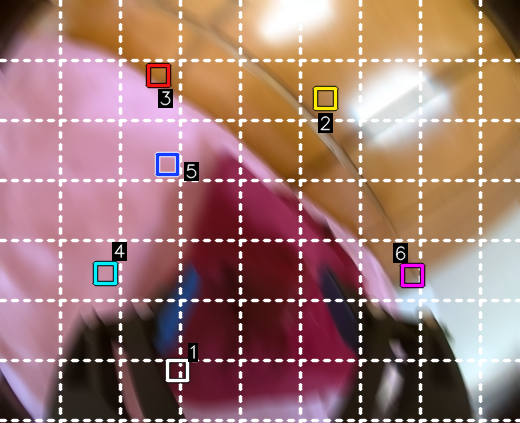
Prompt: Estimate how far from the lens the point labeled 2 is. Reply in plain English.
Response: It's about 33cm away.

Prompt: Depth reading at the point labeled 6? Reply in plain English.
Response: 83cm from the camera.

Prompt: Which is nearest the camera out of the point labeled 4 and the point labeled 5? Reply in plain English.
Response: The point labeled 4, by the look of it.

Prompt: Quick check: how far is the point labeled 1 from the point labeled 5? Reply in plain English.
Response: Around 21cm, point to point.

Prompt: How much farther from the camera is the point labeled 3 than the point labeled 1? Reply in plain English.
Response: The point labeled 3 is 19cm farther back.

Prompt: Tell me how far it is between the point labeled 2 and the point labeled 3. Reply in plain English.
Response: They're about 35cm apart.

